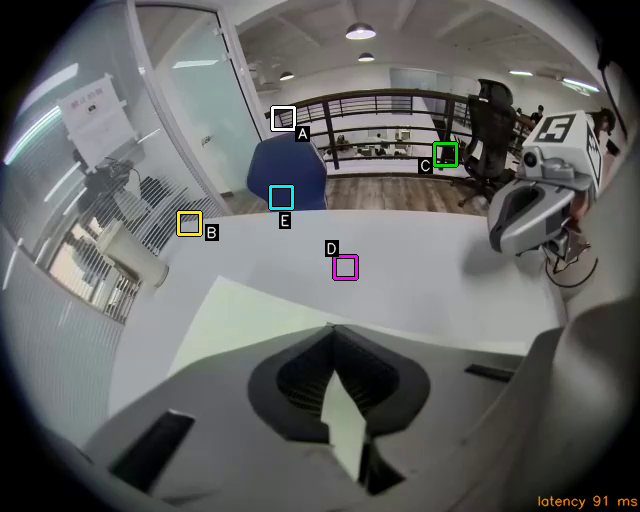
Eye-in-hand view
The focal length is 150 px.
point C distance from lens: 152.8 centimetres
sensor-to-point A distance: 202.5 centimetres
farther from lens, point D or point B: Point B
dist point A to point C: 259.8 centimetres
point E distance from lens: 78.9 centimetres
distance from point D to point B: 54.1 centimetres
